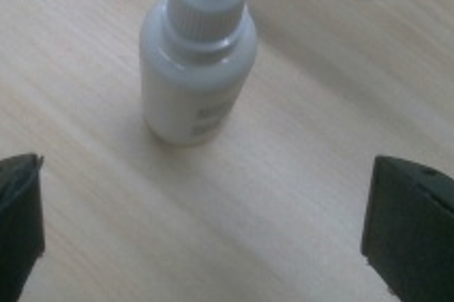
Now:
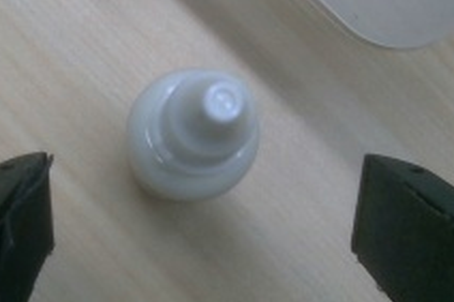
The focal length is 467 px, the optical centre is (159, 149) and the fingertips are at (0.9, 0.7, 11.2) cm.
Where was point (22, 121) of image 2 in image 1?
[43, 92]
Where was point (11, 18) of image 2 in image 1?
[28, 8]
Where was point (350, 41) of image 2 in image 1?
out of view
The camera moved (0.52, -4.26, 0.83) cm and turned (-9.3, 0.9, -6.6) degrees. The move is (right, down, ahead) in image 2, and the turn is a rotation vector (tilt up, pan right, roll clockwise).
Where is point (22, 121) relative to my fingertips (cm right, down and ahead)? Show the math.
Match in image 1: (43, 92)
Lens distortion: small
Corrected for the turn = (43, 92) rotated by (9.3, -0.9, 6.6) degrees = (43, -2)
Shift in y = -2 − 121 = -123 px
Pixels from centre = -2 − 149 = -151 px
Depth = (focal length × move down − pixels from centre × move ahead) / shift = (467 × (-4.26) − (-151) × 0.83) / (-123) = (-1989.42 − (-125.33)) / (-123) = -1864.09 / (-123) = 15.2 cm
Right of the camera = (x − centre x) × depth / focal length = (22 − 159) × 15.2 / 467 = -4.5 cm
Down from the camera = (y − centre y) × depth / focal length = (121 − 149) × 15.2 / 467 = -0.9 cm
From the fingertips = (right, down, depth) − fingertips = (-4.5, -0.9, 15.2) − (0.9, 0.7, 11.2) = (-5.4, -1.6, 4.0) cm
Between the fingers? no
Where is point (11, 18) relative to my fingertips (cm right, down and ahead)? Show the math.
Match in image 1: (28, 8)
Lens distortion: small
Corrected for the turn = (28, 8) rotated by (9.3, -0.9, 6.6) degrees = (34, -97)
Shift in y = -97 − 18 = -115 px
Pixels from centre = -97 − 149 = -246 px
Depth = (focal length × move down − pixels from centre × move ahead) / shift = (467 × (-4.26) − (-246) × 0.83) / (-115) = (-1989.42 − (-204.18)) / (-115) = -1785.24 / (-115) = 15.5 cm
Right of the camera = (x − centre x) × depth / focal length = (11 − 159) × 15.5 / 467 = -4.9 cm
Down from the camera = (y − centre y) × depth / focal length = (18 − 149) × 15.5 / 467 = -4.3 cm
From the fingertips = (right, down, depth) − fingertips = (-4.9, -4.3, 15.5) − (0.9, 0.7, 11.2) = (-5.8, -5.0, 4.3) cm
Between the fingers? no
